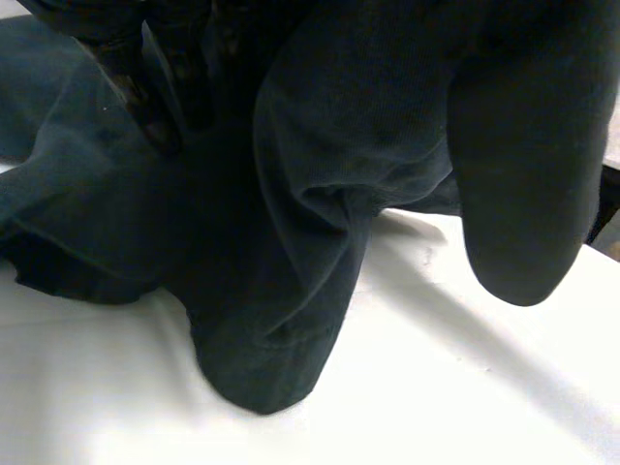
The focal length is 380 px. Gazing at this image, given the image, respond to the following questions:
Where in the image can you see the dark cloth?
(292, 243)

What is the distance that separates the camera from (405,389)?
0.698 ft

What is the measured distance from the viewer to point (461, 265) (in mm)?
339

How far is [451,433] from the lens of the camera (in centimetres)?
19.6

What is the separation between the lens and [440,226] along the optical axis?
15.64 inches
